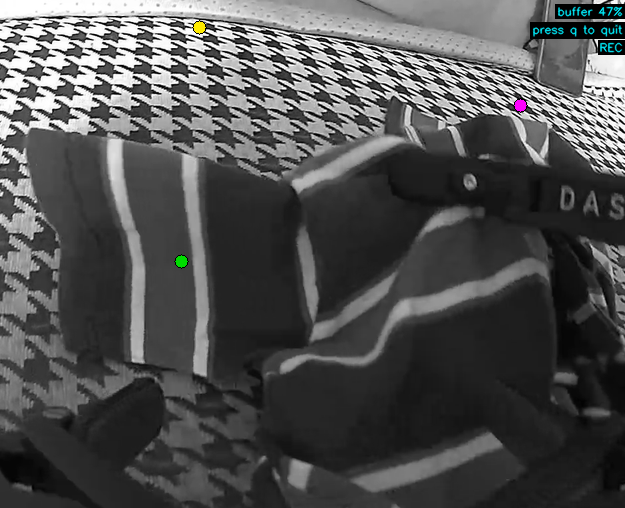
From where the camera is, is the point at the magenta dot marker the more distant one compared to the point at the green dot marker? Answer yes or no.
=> Yes.
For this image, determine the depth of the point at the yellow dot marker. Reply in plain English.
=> It's roughly 0.351 metres from the lens.
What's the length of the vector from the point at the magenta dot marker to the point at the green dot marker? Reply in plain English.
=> roughly 0.376 metres
